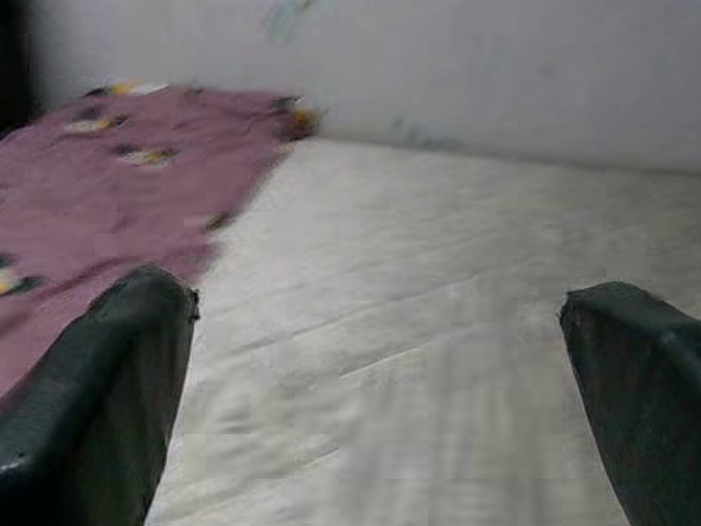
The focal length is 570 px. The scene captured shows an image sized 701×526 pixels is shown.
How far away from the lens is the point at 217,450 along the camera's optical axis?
571 mm

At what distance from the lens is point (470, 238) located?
3.245 feet

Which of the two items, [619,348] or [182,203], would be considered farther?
[182,203]

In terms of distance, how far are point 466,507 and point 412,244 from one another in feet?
1.658

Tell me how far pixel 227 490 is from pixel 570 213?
84.4 centimetres

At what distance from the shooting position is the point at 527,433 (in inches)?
24.00

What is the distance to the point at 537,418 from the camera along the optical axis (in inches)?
24.84

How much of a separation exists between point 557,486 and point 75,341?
577 millimetres

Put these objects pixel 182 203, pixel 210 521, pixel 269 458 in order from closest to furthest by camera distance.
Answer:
pixel 210 521
pixel 269 458
pixel 182 203

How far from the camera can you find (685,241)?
101.5cm

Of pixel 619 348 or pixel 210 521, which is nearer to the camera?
pixel 619 348

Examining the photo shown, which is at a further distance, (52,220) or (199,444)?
(52,220)

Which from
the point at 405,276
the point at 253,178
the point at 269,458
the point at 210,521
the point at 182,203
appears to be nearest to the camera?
the point at 210,521

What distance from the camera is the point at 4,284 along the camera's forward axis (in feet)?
2.578

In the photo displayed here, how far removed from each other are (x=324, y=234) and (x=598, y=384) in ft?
2.922

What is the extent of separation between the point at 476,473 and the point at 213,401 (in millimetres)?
292

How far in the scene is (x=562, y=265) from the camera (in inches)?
36.30

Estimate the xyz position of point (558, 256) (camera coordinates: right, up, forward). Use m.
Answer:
(0.345, 0.010, 0.948)

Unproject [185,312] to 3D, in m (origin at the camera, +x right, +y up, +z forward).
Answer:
(-0.028, -0.009, 0.096)

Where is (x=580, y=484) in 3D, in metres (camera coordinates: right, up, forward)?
(0.226, -0.218, 0.556)

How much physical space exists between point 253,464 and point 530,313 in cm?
44.7

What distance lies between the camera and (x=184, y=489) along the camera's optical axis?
528 mm

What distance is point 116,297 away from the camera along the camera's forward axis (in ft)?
0.268
